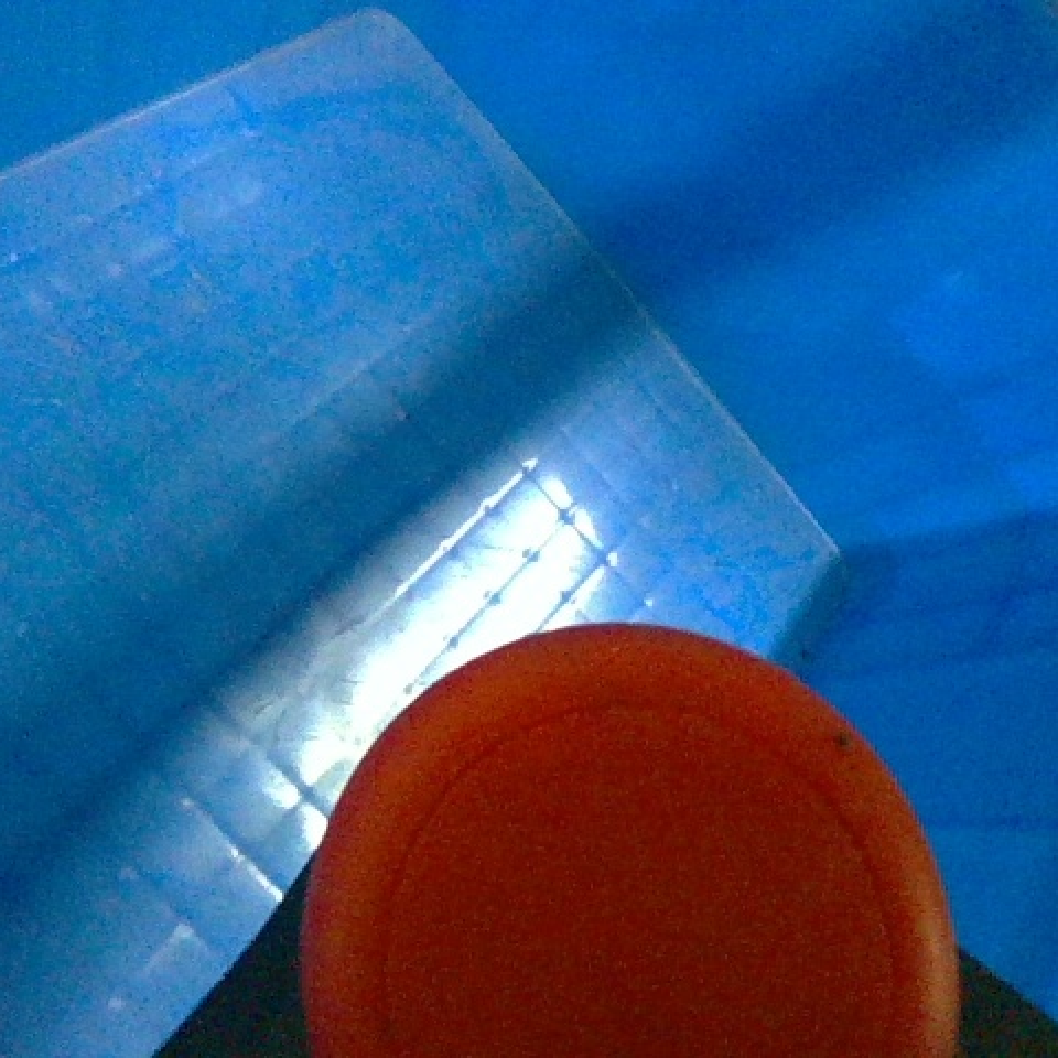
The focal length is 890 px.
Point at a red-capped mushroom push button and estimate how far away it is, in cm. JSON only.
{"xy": [629, 849], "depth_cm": 6.4}
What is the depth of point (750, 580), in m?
0.337
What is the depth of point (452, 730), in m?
0.066
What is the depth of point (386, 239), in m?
0.306
